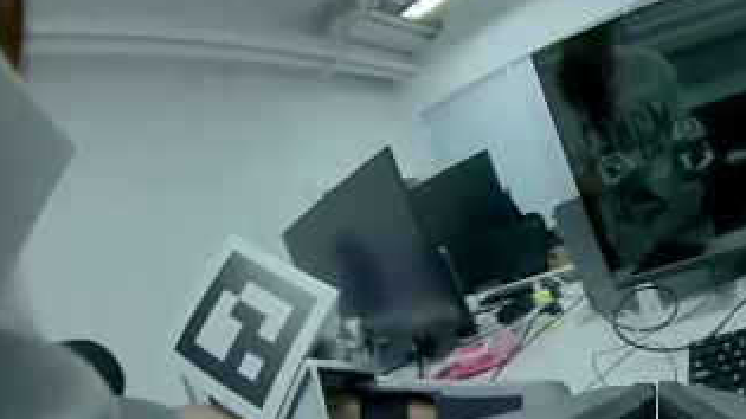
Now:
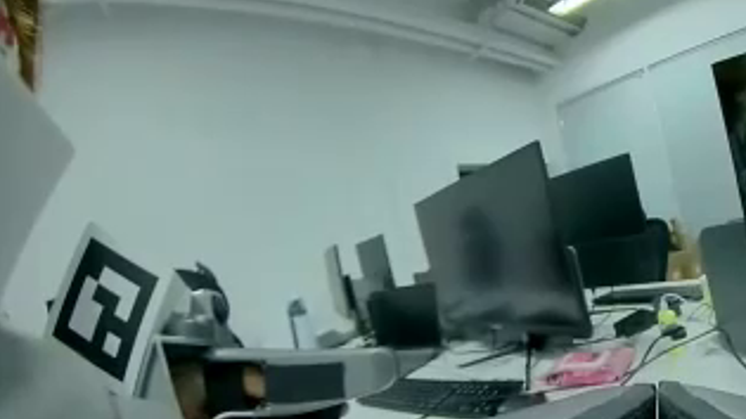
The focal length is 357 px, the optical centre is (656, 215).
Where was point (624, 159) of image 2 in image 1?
[483, 156]
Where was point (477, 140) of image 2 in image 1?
[333, 159]
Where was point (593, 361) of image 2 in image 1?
[478, 349]
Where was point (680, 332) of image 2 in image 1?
[556, 308]
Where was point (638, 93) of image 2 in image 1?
[503, 92]
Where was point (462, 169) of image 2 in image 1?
[324, 191]
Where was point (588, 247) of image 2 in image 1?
[461, 248]
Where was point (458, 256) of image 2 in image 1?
[333, 277]
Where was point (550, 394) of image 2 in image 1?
[446, 388]
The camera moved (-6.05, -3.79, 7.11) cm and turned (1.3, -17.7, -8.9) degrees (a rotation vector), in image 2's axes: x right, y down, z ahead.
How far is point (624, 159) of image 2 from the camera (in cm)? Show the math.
Match in image 1: (483, 156)
Lens distortion: too large to triangulate
Depth: about 95.3 cm
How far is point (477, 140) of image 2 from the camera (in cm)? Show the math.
Match in image 1: (333, 159)
Lens distortion: too large to triangulate
Depth: about 317.7 cm
